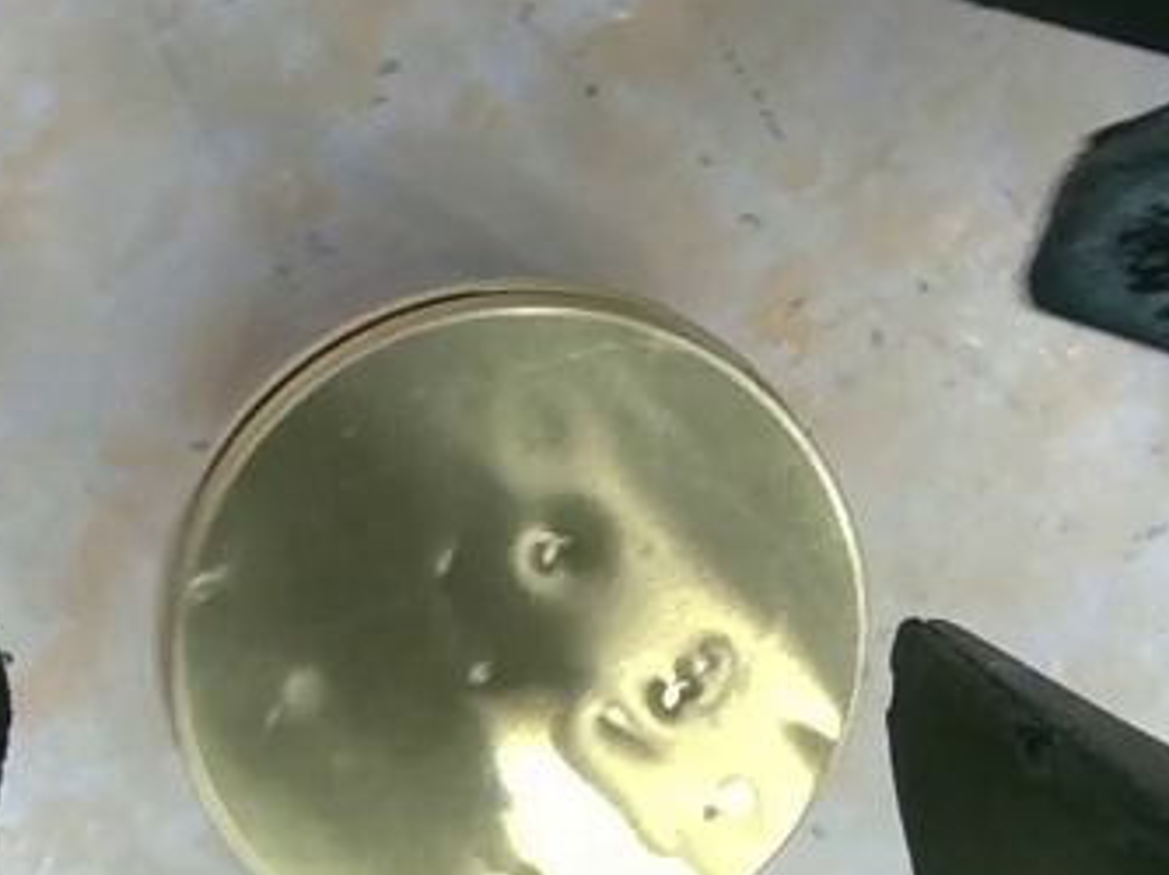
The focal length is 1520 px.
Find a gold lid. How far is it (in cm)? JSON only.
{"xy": [519, 586], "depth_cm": 17.2}
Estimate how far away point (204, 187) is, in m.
0.226
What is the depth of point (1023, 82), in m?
0.236
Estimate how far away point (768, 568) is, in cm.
17.7
